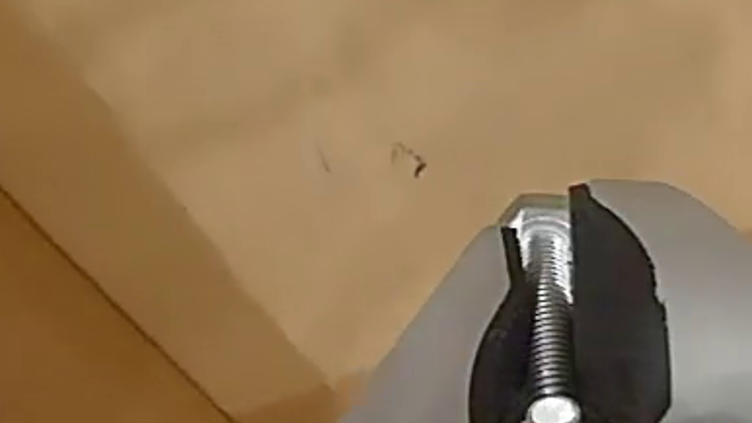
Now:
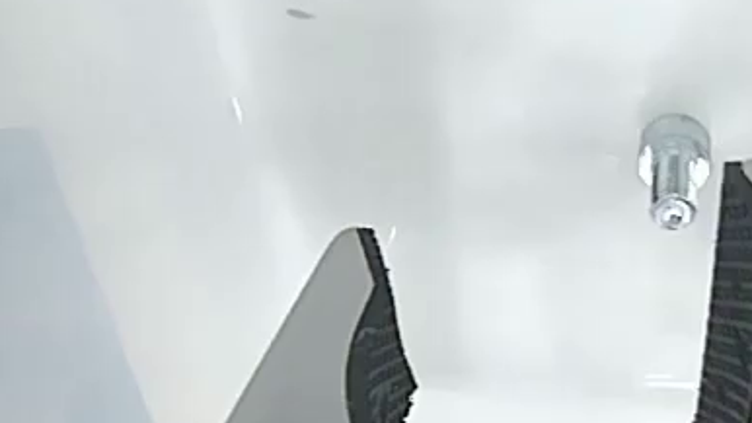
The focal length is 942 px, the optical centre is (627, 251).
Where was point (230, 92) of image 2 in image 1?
out of view
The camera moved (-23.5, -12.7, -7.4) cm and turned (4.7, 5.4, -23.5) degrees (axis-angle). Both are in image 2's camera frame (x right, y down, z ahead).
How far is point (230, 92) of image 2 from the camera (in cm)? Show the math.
Match in image 1: out of view, so can't triangulate
Estimated depth ≈ 16.4 cm
